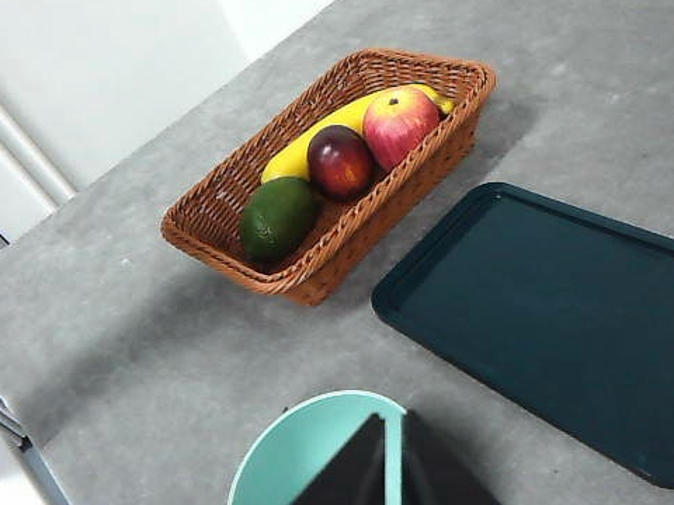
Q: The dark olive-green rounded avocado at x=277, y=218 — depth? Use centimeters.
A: 54.4 cm
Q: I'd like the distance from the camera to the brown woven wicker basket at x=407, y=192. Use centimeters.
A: 54.0 cm
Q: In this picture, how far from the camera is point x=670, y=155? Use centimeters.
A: 49.5 cm
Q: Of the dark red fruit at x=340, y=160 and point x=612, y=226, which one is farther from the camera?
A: the dark red fruit at x=340, y=160
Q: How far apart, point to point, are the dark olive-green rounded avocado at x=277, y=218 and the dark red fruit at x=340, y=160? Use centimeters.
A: 7.5 cm
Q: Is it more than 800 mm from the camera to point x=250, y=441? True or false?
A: false
